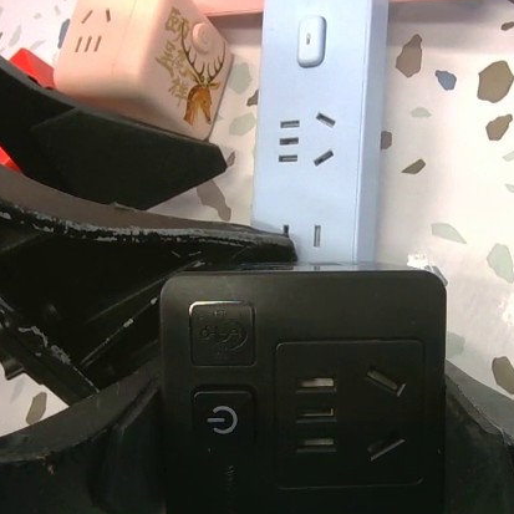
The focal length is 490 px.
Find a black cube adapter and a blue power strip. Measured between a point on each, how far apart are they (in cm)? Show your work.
Black cube adapter: pixel (304, 385), depth ≈ 10.0 cm
Blue power strip: pixel (324, 37), depth ≈ 17.1 cm
Offset across the image ≈ 10.9 cm
Depth offset = 17.1 - 10.0 = 7.1 cm
Total distance = √(offset across the image² + depth offset²) = √(10.9² + 7.1²) = 13.0 cm
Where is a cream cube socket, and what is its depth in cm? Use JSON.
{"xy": [143, 56], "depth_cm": 20.8}
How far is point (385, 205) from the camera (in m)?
0.211
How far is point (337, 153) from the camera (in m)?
0.170
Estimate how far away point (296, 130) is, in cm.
17.5
